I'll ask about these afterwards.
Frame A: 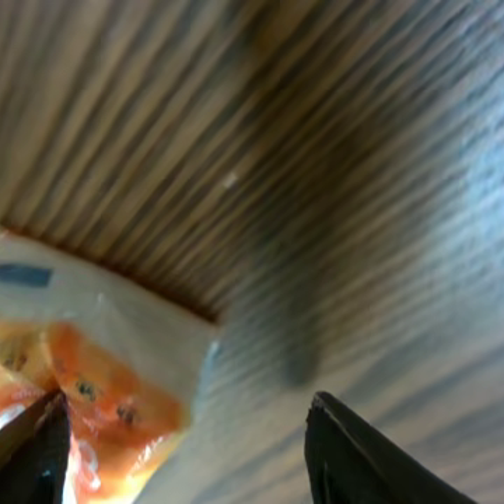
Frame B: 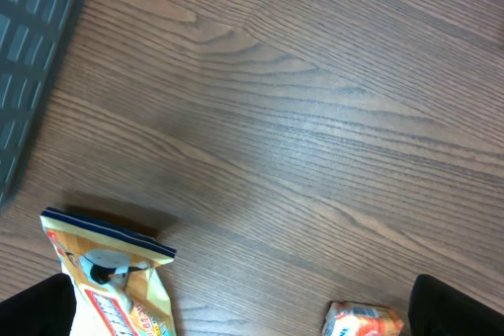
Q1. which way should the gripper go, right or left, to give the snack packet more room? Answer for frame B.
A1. Left

